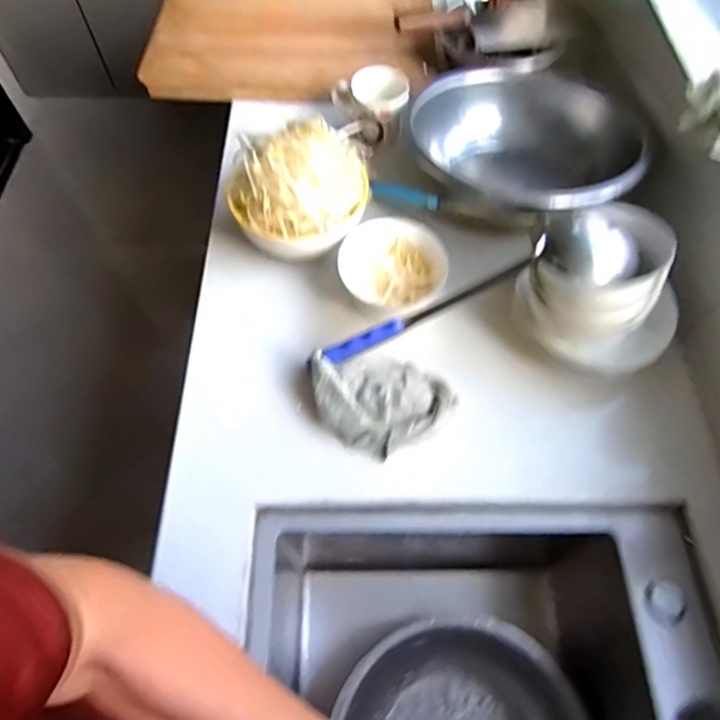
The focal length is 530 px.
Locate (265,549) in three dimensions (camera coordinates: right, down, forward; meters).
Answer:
(-0.098, 0.196, 0.544)

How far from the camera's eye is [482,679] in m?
0.67

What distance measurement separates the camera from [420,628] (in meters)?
0.63

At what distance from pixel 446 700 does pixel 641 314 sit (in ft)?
1.71

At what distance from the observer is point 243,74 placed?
2.805ft

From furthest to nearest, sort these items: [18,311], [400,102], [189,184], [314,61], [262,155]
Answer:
[189,184], [18,311], [314,61], [400,102], [262,155]

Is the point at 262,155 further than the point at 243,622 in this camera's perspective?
Yes

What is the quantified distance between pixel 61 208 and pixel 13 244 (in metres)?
0.23

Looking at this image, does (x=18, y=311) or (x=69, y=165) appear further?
(x=69, y=165)

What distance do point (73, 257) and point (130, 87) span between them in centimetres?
63.6

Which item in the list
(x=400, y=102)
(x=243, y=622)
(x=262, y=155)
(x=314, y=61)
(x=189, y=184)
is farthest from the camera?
(x=189, y=184)

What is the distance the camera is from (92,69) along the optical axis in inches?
71.21

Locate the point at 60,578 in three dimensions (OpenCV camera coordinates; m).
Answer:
(-0.150, 0.110, 0.264)

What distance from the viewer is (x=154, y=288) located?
1900 millimetres

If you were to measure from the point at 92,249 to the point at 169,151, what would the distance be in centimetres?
45.2

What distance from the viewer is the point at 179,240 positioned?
191.2 centimetres

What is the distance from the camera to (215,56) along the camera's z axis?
0.87 m

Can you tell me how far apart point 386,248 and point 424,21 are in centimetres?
41.4

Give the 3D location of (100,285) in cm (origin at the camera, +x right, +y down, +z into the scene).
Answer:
(-90.9, -26.2, 184.4)

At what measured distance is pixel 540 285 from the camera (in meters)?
0.54

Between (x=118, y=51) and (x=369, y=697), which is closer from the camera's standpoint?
(x=369, y=697)

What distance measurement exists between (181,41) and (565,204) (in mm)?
700

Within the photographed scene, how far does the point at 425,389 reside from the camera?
1.912ft
